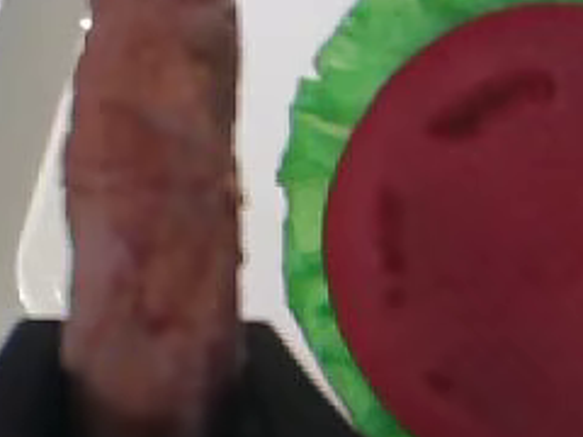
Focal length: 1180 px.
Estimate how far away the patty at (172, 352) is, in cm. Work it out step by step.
Physical size ≈ 1.6 cm
Endpoints: (61, 352), (241, 353)
Size in the image = √((241 - 61)² + (353 - 352)²) = 180 px
Distance = focal length × physical size / size in the image = 1180 × 1.6 / 180 = 10.5 cm
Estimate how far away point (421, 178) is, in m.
0.208
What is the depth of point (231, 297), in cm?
10.3
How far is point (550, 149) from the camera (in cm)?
19.6
